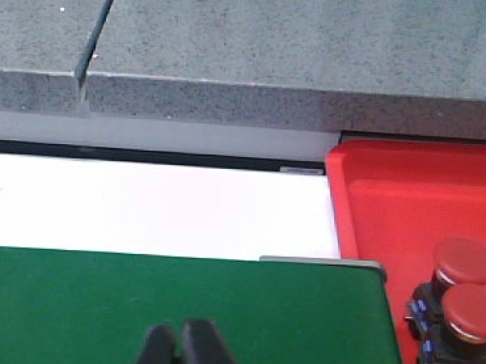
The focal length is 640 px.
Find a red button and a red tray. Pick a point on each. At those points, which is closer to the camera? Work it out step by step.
Red button: at (476, 312), depth ≈ 36.9 cm
Red tray: at (404, 197), depth ≈ 55.5 cm
Compare the depths: 36.9 < 55.5
Closer: red button
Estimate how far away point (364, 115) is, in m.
0.52
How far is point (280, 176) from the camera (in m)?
0.57
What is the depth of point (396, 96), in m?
0.51
